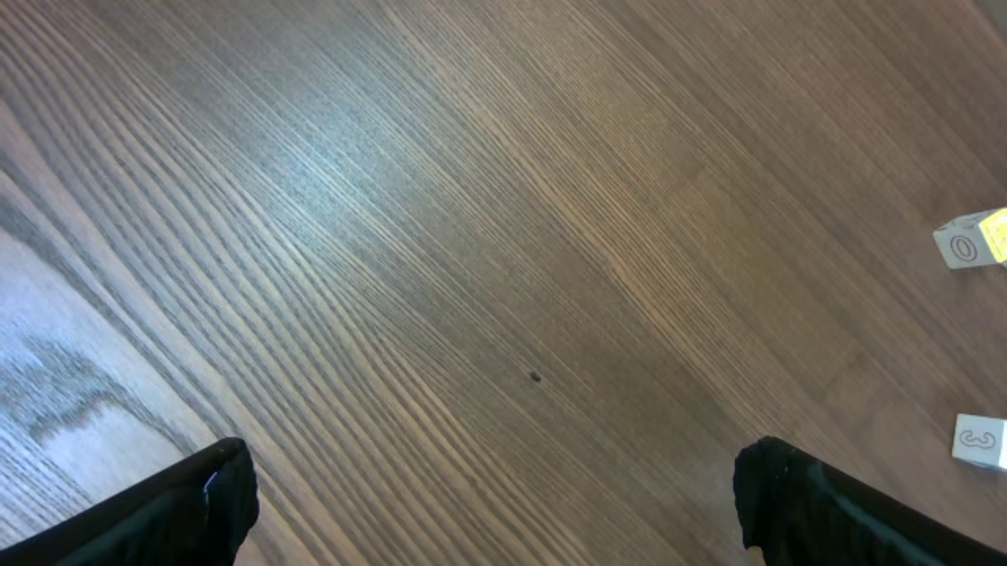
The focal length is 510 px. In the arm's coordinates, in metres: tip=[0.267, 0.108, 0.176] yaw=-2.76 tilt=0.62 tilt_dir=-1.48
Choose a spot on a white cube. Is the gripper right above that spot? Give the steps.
White cube: pixel (977, 448)
Going straight down, the gripper lands at: (433, 390)
Gap right in the image ≈ 0.354 m
Gap up in the image ≈ -0.041 m
Image right, in the arm's axes = (cos(yaw), sin(yaw)) = (cos(-2.76), sin(-2.76)) = (-0.928, -0.372)
Image up, in the arm's axes = (-sin(yaw), cos(yaw)) = (0.372, -0.928)
Move = gap right × image right + gap up × image up = 0.354 × (-0.928, -0.372) + (-0.041) × (0.372, -0.928) = (-0.344, -0.094) m
Goal = tip + move = (0.267, 0.108) + (-0.344, -0.094) = (-0.077, 0.014) m
Distance to move = √((-0.344)² + (-0.094)²) = 0.357 m
Lined up (within 0.02 m)? 0.357 ≥ 0.02, so no
